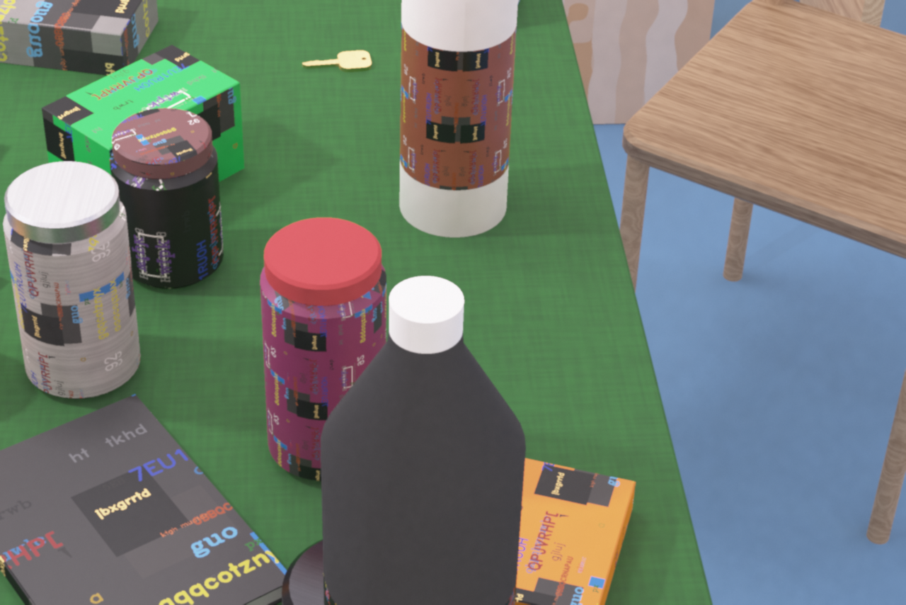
the depth at pixel (x=43, y=197)? Roughly is fine. -> Approx. 1.1m
which of the key @ (x=345, y=61) and pixel (x=899, y=263) does the camera see from farther away -> Pixel (x=899, y=263)
I want to know how far pixel (x=392, y=280) is from the camera. Roughly is fine. -> Approx. 1.3m
How much further from the camera does the jar @ (x=169, y=196) appear to be than the bottle @ (x=422, y=468)? Roughly is fine. -> Approx. 0.4m
